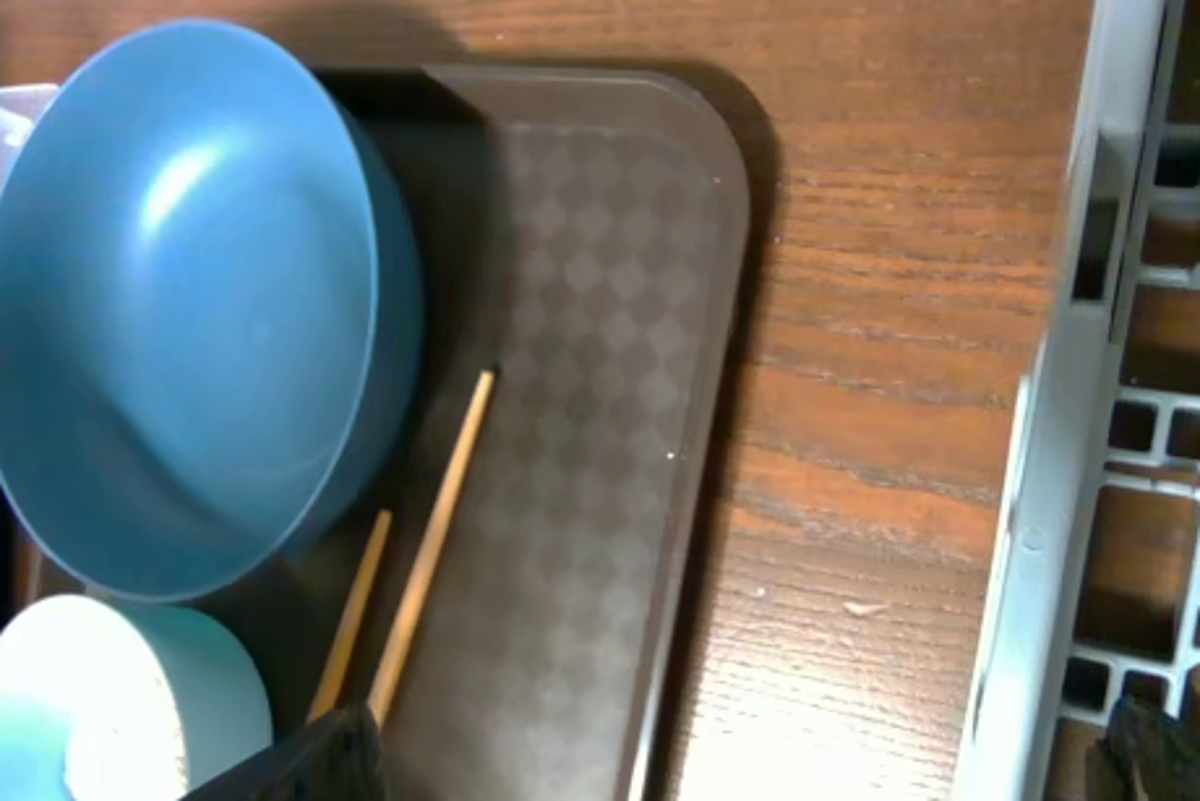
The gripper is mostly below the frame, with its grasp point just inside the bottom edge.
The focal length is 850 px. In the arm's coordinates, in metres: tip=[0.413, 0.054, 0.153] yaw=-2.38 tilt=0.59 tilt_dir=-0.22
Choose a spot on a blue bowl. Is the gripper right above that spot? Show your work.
Blue bowl: at (196, 317)
Going straight down, the gripper lands at: (922, 611)
Gap right in the picture ≈ -0.292 m
Gap up in the picture ≈ 0.107 m
Picture right, in the arm's axes = (cos(yaw), sin(yaw)) = (cos(-2.38), sin(-2.38)) = (-0.724, -0.690)
Picture up, in the arm's axes = (-sin(yaw), cos(yaw)) = (0.690, -0.724)
Move = gap right × picture right + gap up × picture up = -0.292 × (-0.724, -0.690) + 0.107 × (0.690, -0.724) = (0.285, 0.124) m
Target = tip + move = (0.413, 0.054) + (0.285, 0.124) = (0.698, 0.178) m
Length of the move = √(0.285² + 0.124²) = 0.311 m
Lined up (within 0.02 m)? 0.311 ≥ 0.02, so no
